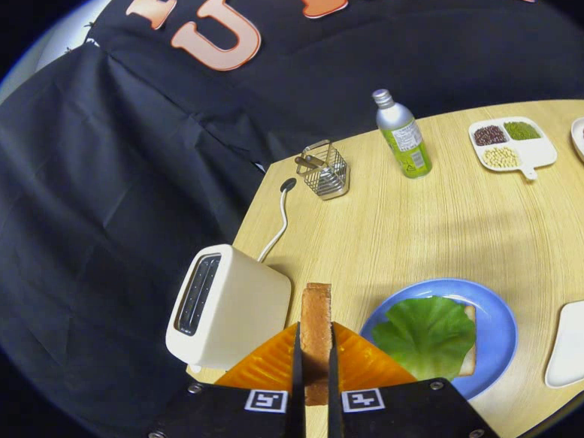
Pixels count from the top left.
From where this photo was taken, how far away is the toaster seen at x=228, y=306?
It's roughly 32 centimetres from the lens.

Is the wooden table seen at x=467, y=224 or the greens seen at x=426, y=335 the nearer one?
That would be the greens.

How distant is the toaster seen at x=228, y=306 from the blue plate seen at x=497, y=321?
36 centimetres

Give me the range from the camera to the blue plate seen at x=497, y=321.
Roughly 19 centimetres from the viewpoint.

From this vantage point, how far off is the spot at x=172, y=164?
Looks like 95 centimetres.

Does the camera see the spot at x=412, y=76 from a shorter distance than the spot at x=221, y=235? True or false?
True

